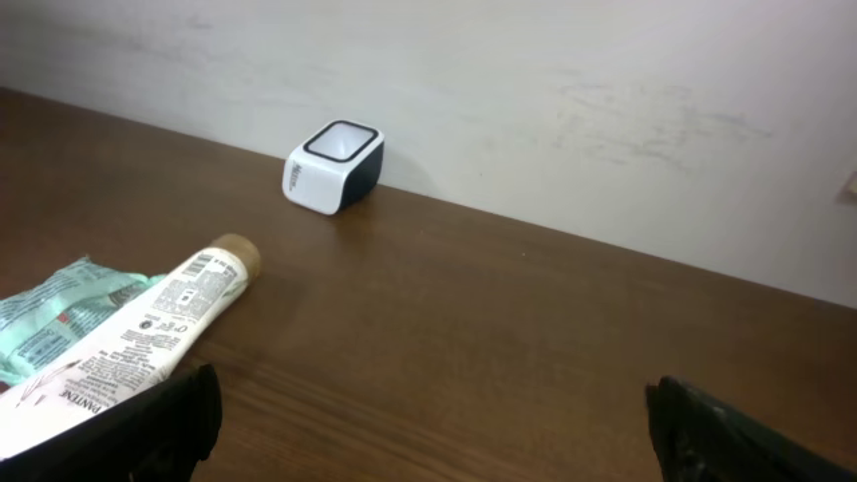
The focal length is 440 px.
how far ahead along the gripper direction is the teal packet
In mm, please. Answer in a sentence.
Ignoring sideways offset, the teal packet is ahead of the fingertips along the tool axis by 153 mm.
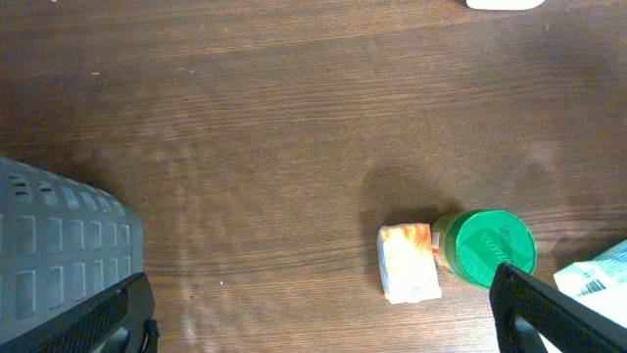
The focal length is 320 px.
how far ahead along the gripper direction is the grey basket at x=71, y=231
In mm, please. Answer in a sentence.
Ignoring sideways offset, the grey basket is ahead of the fingertips along the tool axis by 126 mm.
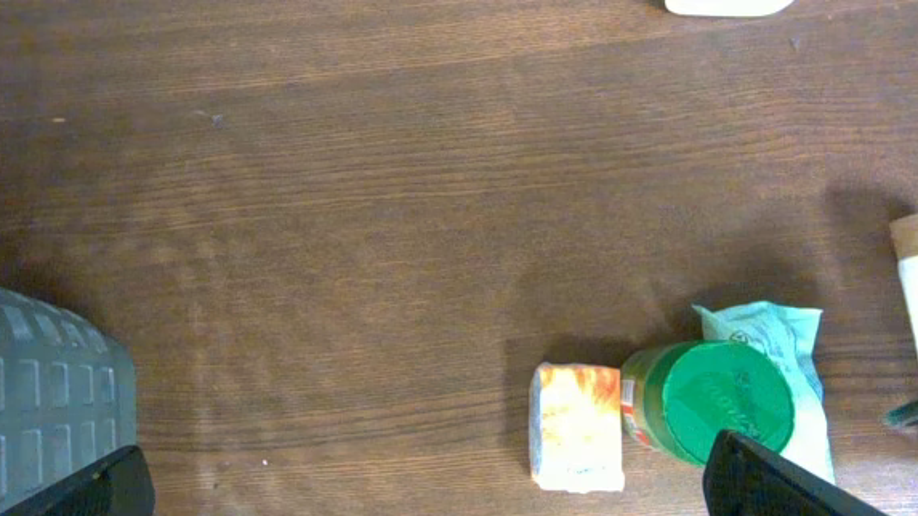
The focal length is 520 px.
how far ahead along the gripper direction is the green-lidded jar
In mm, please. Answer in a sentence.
Ignoring sideways offset, the green-lidded jar is ahead of the fingertips along the tool axis by 145 mm.
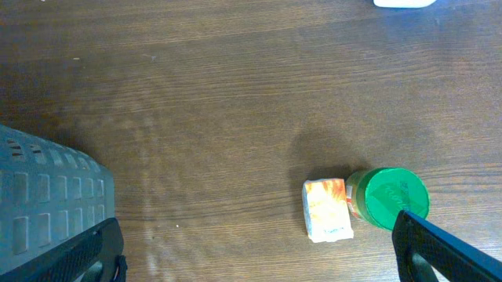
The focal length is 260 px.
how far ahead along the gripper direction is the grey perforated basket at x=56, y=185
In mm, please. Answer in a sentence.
Ignoring sideways offset, the grey perforated basket is ahead of the fingertips along the tool axis by 126 mm.
